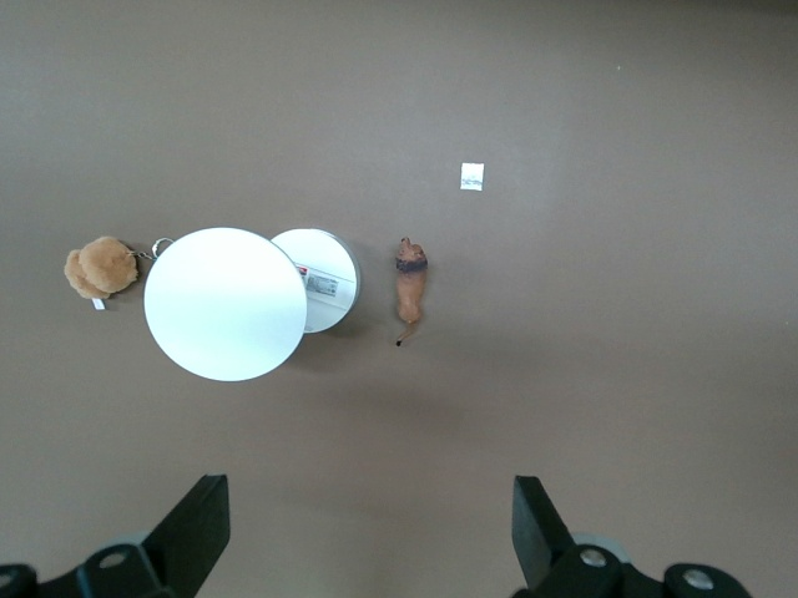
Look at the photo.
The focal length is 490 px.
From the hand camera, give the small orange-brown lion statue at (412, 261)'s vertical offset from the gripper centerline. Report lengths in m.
0.077 m up
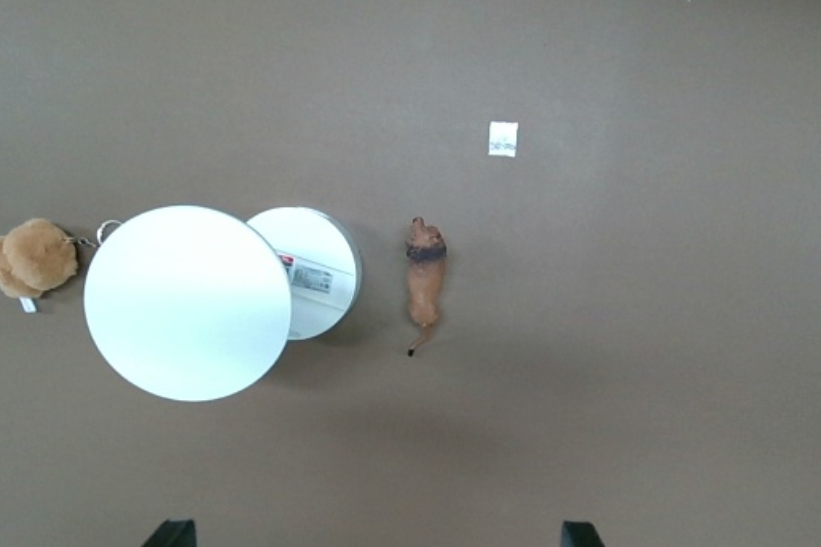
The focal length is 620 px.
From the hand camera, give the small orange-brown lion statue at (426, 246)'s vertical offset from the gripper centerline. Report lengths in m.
0.077 m up
